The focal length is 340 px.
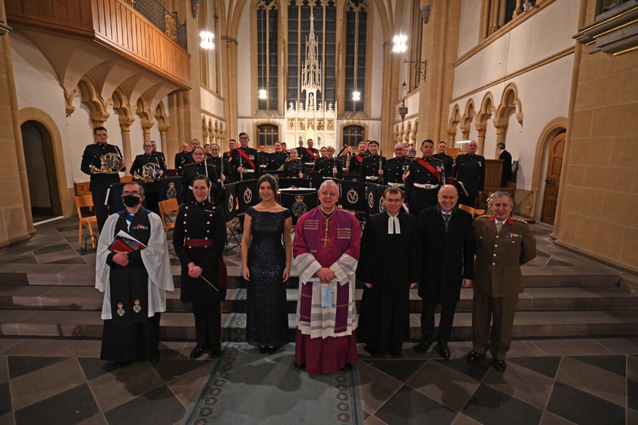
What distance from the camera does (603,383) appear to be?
320 centimetres

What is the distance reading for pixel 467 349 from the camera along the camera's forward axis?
147 inches

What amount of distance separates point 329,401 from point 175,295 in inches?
92.1

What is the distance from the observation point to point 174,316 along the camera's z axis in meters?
4.05

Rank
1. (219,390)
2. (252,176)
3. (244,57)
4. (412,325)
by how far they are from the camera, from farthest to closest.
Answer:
(244,57), (252,176), (412,325), (219,390)

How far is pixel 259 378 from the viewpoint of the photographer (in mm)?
3152

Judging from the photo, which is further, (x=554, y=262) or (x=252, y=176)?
(x=252, y=176)

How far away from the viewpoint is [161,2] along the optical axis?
10.9 metres

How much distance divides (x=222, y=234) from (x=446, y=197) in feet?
7.00

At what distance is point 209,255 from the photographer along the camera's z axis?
3201 mm

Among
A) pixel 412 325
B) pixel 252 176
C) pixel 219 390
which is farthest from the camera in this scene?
pixel 252 176

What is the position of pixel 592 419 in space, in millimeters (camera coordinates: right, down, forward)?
(2179, 1652, 2738)

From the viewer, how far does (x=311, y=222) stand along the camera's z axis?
3.05 meters

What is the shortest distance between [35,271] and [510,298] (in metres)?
5.62

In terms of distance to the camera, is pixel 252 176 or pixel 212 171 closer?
pixel 212 171

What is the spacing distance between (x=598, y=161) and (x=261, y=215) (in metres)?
5.16

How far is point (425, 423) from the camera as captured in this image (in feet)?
8.76

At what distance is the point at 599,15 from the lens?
4.80m

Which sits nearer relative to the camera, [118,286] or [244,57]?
[118,286]

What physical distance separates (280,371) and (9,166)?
5.56m

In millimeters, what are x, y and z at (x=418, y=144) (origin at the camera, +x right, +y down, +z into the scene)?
(4301, -2953, 14859)

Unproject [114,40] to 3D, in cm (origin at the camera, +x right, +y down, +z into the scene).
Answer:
(-418, -351, 701)

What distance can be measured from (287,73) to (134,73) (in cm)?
1441
